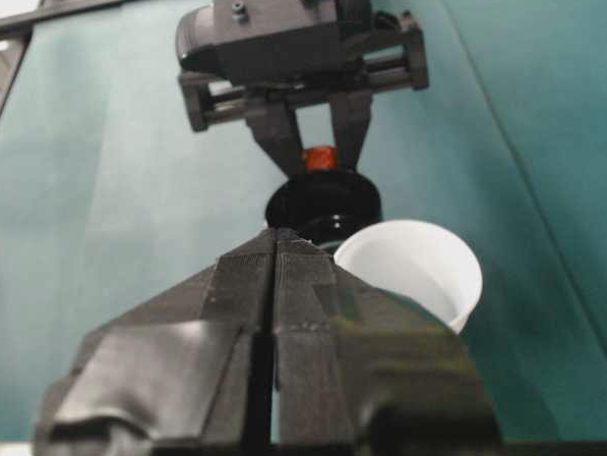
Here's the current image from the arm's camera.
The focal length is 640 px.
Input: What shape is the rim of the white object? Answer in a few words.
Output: Round
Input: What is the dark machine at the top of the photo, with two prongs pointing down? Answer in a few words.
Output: A robot gripper
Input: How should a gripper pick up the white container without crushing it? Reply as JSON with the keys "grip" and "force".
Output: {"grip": "pinch the rim or hold the sides", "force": "gentle"}
Input: Where along the depth axis is the spot at (322,208), counting from the camera? Tell me briefly.
Output: About 44 centimeters.
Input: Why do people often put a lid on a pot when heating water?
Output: A lid keeps the heat in, so the water boils faster.
